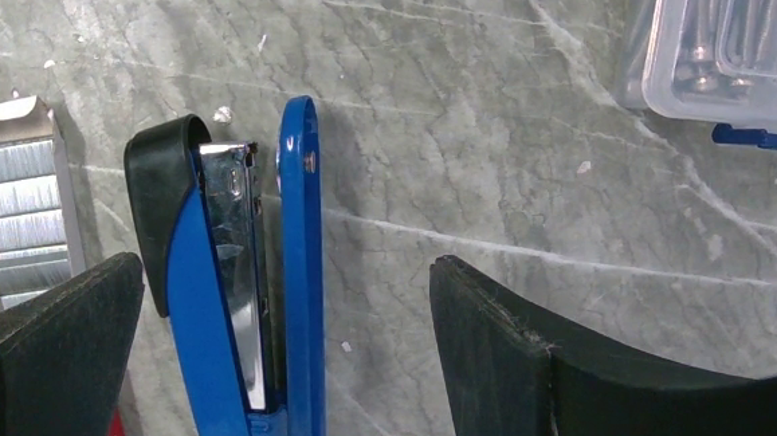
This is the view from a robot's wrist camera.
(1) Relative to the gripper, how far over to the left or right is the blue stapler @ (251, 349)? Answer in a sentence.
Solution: To line the gripper up with the blue stapler @ (251, 349), it needs to move 1.3 cm left.
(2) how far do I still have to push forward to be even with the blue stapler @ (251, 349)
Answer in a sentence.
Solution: Along the tool axis, the blue stapler @ (251, 349) sits beyond the tool tip by 0.5 cm.
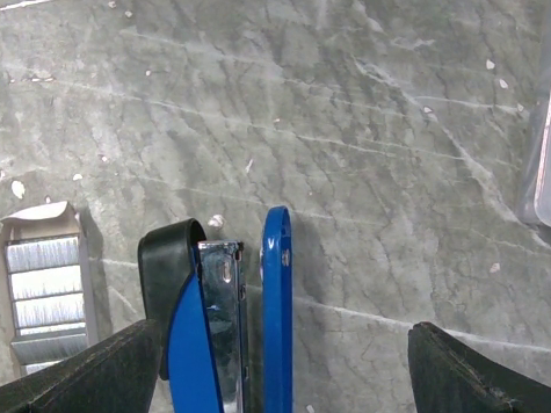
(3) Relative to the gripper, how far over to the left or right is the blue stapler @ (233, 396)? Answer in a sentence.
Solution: To line the gripper up with the blue stapler @ (233, 396), it needs to move 2.3 cm left.
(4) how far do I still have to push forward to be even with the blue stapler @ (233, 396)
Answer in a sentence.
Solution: Along the tool axis, the blue stapler @ (233, 396) sits beyond the tool tip by 1.4 cm.
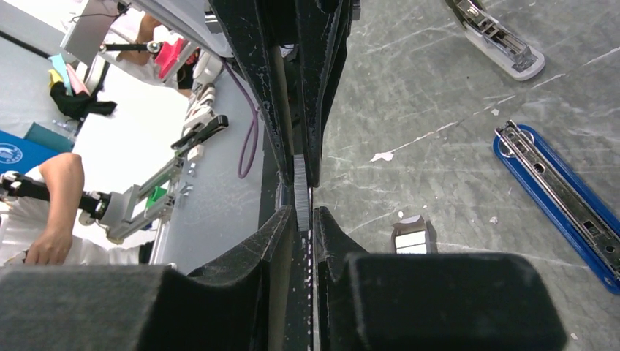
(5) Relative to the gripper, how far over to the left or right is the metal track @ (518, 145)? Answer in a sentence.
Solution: To line the gripper up with the metal track @ (518, 145), it needs to move 17.7 cm right.
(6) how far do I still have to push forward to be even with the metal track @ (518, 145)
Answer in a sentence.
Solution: Along the tool axis, the metal track @ (518, 145) sits beyond the tool tip by 10.9 cm.
